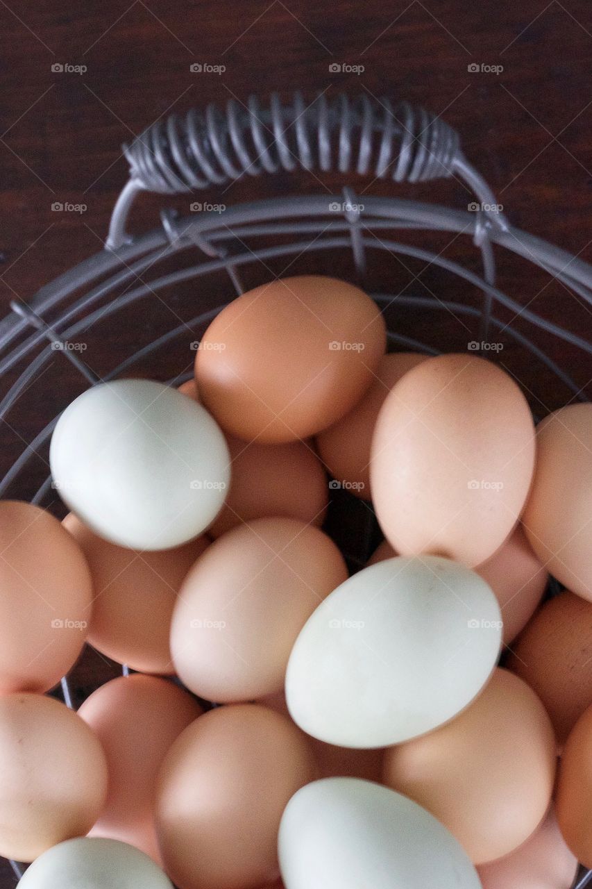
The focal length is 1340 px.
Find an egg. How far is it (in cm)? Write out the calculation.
Pixel: (394, 651)
Opposite edges: (293, 717), (490, 590)
Size in the image = √((490 − 293)² + (717 − 590)²) = 234 px
Real size ≈ 5.7 cm
Depth = focal length × real size / size in the image = 1340 × 5.7 / 234 = 32.6 cm
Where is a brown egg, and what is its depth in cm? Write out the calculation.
Pixel: (452, 460)
Opposite edges: (439, 554), (466, 355)
Size in the image = √((466 − 439)² + (554 − 355)²) = 201 px
Real size ≈ 5.1 cm
Depth = focal length × real size / size in the image = 1340 × 5.1 / 201 = 34.0 cm
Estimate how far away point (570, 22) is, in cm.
45.4
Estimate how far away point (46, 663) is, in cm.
35.2
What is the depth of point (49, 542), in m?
0.352
